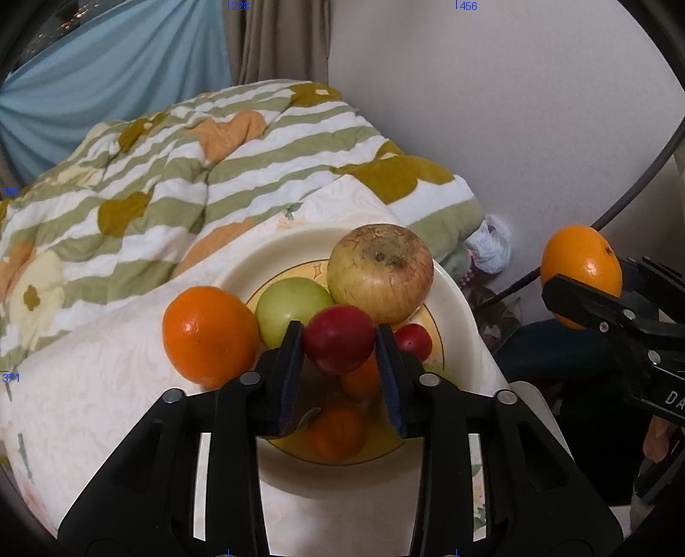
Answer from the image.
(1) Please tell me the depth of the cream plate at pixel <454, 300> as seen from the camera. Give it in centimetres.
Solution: about 18.6 cm
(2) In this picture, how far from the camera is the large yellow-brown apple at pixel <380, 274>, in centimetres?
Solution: about 15.1 cm
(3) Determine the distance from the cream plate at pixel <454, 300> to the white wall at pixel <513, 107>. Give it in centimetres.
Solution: about 55.5 cm
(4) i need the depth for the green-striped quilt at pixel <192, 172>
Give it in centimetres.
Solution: about 50.5 cm
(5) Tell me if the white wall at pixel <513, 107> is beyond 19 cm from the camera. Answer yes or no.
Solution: yes
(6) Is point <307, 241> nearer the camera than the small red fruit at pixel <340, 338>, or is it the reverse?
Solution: the small red fruit at pixel <340, 338>
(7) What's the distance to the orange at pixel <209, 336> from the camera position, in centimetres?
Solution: about 11.6 cm
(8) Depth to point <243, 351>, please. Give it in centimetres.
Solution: about 12.9 cm
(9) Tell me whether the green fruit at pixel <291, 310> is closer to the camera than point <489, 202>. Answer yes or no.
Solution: yes
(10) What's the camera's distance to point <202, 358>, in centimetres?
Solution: about 11.4 cm
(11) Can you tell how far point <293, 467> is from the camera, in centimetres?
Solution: about 12.6 cm
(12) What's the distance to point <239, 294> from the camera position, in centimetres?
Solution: about 18.9 cm
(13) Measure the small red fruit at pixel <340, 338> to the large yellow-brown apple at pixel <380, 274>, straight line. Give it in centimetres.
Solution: about 5.9 cm
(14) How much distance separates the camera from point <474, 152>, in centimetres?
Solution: about 60.2 cm
